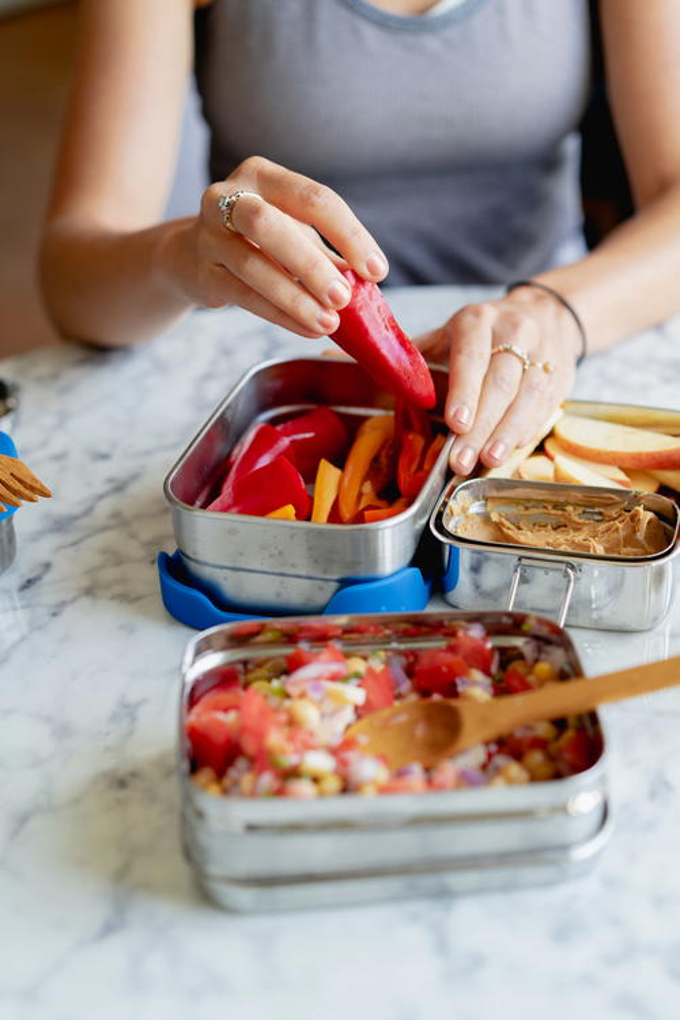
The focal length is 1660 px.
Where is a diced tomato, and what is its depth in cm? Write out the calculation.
Location: (214, 731)
Edges: (210, 766), (218, 691)
Span in pixels = sqrt((218 - 210)^2 + (766 - 691)^2) = 75 px
Real span: about 2.6 cm
Depth = focal length * real span / span in pixels = 1660 * 2.6 / 75 = 57.5 cm
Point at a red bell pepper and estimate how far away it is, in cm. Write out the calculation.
Location: (382, 344)
Edges: (344, 272), (426, 407)
Span in pixels = sqrt((426 - 344)^2 + (407 - 272)^2) = 158 px
Real span: about 6.9 cm
Depth = focal length * real span / span in pixels = 1660 * 6.9 / 158 = 72.5 cm
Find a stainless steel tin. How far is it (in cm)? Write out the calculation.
Location: (386, 823)
Edges: (182, 807), (607, 803)
Span in pixels = sqrt((607 - 182)^2 + (807 - 803)^2) = 425 px
Real span: about 14.4 cm
Depth = focal length * real span / span in pixels = 1660 * 14.4 / 425 = 56.2 cm
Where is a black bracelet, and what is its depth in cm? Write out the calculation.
Location: (563, 303)
Edges: (528, 280), (586, 352)
Span in pixels = sqrt((586 - 528)^2 + (352 - 280)^2) = 92 px
Real span: about 4.8 cm
Depth = focal length * real span / span in pixels = 1660 * 4.8 / 92 = 86.6 cm
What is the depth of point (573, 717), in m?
0.593
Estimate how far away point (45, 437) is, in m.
0.849
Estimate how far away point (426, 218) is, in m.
1.031
